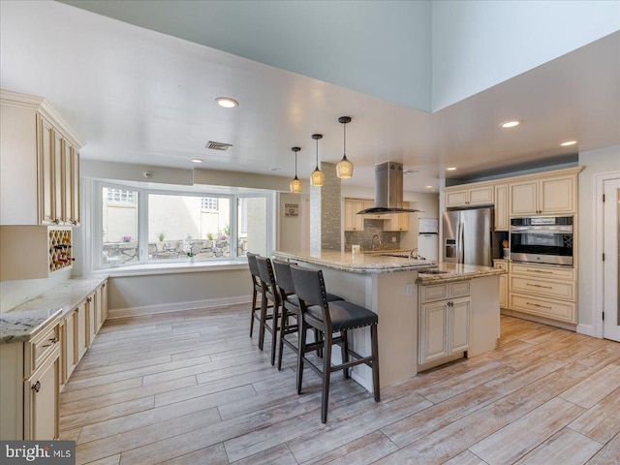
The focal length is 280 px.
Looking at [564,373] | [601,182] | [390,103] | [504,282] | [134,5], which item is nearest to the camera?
[134,5]

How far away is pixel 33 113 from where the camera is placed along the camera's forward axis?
6.84 ft

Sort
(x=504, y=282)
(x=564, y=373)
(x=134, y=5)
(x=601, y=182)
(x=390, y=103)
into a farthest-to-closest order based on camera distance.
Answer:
(x=504, y=282) > (x=601, y=182) > (x=564, y=373) > (x=390, y=103) > (x=134, y=5)

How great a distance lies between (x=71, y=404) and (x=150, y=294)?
2.52 meters

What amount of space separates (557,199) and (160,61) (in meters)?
4.88

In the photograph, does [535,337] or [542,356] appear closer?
[542,356]

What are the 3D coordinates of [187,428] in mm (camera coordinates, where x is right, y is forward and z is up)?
(-849, 1921, -1360)

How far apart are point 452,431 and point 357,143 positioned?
2.77 metres

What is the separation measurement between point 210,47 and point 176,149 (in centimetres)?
229

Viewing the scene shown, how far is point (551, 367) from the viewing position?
273cm

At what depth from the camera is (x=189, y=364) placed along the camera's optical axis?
112 inches

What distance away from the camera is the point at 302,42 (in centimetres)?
179

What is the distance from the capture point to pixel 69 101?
219cm

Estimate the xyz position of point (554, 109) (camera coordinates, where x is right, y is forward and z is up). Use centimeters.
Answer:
(211, 239, 106)

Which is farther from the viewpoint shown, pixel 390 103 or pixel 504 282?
pixel 504 282

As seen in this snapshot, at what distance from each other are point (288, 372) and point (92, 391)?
1660 millimetres

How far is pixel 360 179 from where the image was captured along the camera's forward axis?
5602 millimetres

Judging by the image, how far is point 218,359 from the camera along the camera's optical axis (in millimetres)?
2936

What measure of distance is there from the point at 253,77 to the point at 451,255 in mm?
4767

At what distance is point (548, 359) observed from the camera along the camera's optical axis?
9.52 feet

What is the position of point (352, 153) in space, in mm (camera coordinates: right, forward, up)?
(552, 3633, 1035)

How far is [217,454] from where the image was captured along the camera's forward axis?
5.56ft
